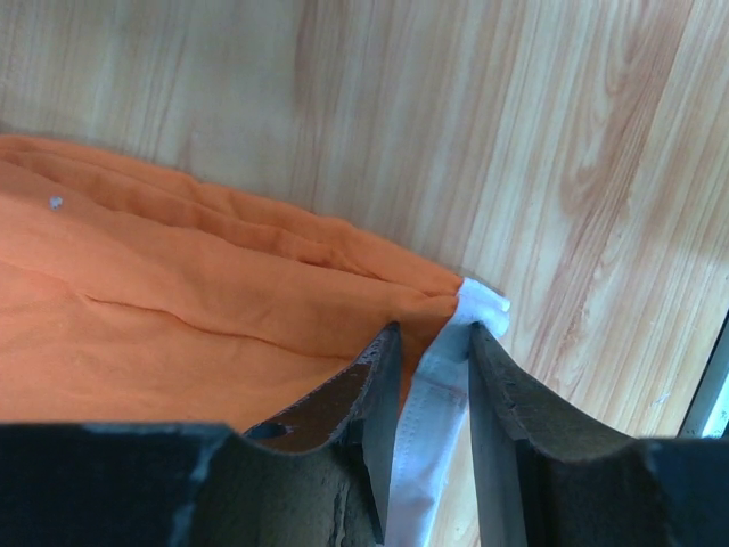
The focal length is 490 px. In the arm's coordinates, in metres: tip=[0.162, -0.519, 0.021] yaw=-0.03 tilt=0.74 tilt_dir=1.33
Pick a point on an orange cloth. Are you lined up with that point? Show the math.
Orange cloth: pixel (163, 299)
Going straight down, the gripper lands at: (434, 335)
Offset right in the picture ≈ -0.074 m
Offset up in the picture ≈ 0.014 m
Picture right, in the arm's axes = (cos(yaw), sin(yaw)) = (cos(-0.03), sin(-0.03)) = (1.000, -0.030)
Picture up, in the arm's axes = (-sin(yaw), cos(yaw)) = (0.030, 1.000)
Move = offset right × picture right + offset up × picture up = -0.074 × (1.000, -0.030) + 0.014 × (0.030, 1.000) = (-0.074, 0.016) m
New position = tip + move = (0.162, -0.519) + (-0.074, 0.016) = (0.088, -0.503) m
Distance to move = √((-0.074)² + 0.016²) = 0.076 m
Lined up (within 0.02 m)? 0.076 ≥ 0.02, so no
